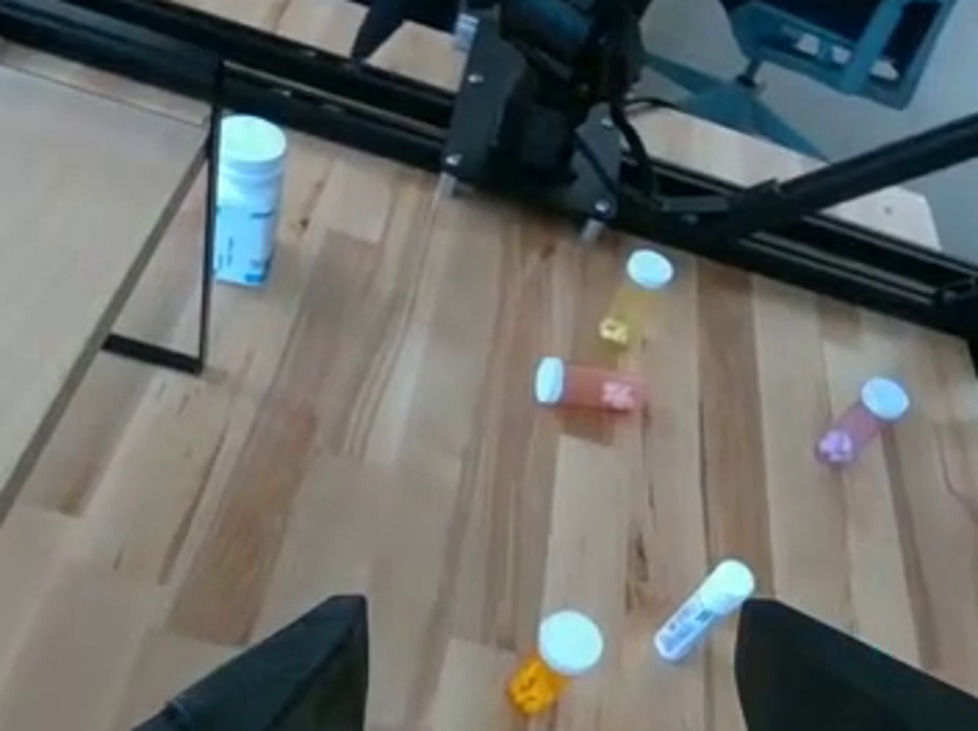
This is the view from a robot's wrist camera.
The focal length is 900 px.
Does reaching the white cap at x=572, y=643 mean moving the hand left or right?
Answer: Right!
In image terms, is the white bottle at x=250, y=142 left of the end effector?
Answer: Yes
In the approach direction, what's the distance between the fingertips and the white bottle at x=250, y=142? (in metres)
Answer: Roughly 0.405 m ahead of the tips.
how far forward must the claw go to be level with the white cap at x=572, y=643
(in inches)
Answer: The white cap at x=572, y=643: 9.3 in.
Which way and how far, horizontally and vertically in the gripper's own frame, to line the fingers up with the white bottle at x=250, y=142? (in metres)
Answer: Move 0.136 m to the left and 0.065 m up.
